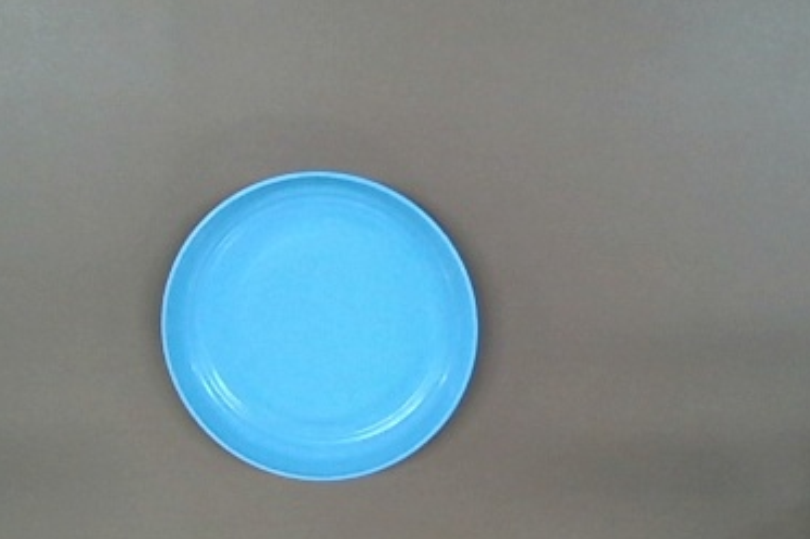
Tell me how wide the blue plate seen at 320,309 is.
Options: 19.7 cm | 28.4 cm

19.7 cm

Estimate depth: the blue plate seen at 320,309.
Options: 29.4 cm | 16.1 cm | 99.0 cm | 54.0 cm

54.0 cm

